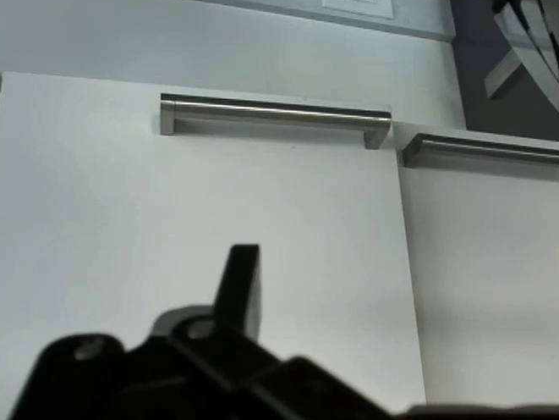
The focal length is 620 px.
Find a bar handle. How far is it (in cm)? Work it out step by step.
Pixel: (181, 107)
Endpoints: (160, 114), (389, 129)
Size in the image = √((389 − 160)² + (129 − 114)²) = 229 px
Actual size ≈ 18.7 cm
Depth = focal length × actual size ÷ size in the image = 620 × 18.7 ÷ 229 = 50.6 cm
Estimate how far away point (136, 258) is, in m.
0.440
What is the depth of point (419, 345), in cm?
46.3
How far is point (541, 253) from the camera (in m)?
0.526
